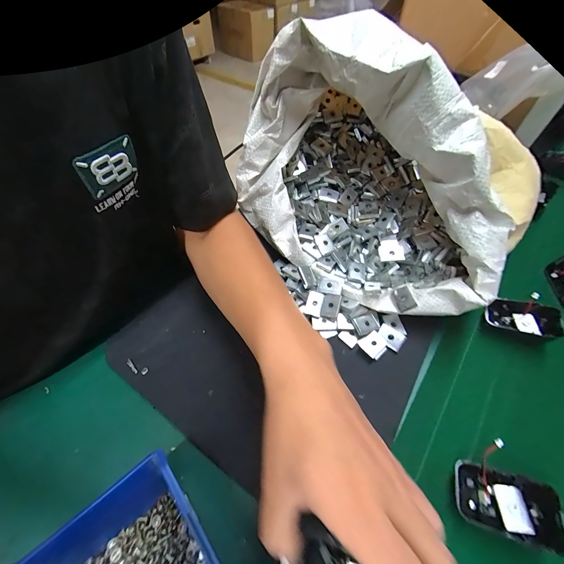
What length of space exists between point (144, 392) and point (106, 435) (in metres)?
0.047

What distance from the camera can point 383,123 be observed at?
0.311 meters

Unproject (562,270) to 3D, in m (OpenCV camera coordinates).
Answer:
(0.382, -0.016, 0.371)

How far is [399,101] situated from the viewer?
0.287 metres

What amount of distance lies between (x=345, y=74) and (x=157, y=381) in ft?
1.194

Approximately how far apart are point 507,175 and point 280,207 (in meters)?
0.309

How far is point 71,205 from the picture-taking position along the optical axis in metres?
0.194

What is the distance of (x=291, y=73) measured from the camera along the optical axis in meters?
0.347

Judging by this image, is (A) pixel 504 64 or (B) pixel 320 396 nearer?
(B) pixel 320 396

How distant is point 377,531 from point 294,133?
396mm

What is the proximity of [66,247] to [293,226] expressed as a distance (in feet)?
0.771

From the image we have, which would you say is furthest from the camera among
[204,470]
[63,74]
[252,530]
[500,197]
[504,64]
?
[504,64]

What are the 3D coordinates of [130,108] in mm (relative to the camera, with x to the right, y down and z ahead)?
(-107, -122, 192)

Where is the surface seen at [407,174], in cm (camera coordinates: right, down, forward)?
(18.1, -15.5, 39.3)

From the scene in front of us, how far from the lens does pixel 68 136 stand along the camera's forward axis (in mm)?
173

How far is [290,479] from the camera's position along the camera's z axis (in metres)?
0.157

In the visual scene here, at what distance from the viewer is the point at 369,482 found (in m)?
0.145

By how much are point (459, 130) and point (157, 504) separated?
0.440 meters

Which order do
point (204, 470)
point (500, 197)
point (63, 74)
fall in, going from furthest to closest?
point (500, 197) → point (204, 470) → point (63, 74)

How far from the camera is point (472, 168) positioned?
0.252 metres

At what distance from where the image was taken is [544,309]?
0.312 metres

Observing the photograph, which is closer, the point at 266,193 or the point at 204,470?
the point at 204,470
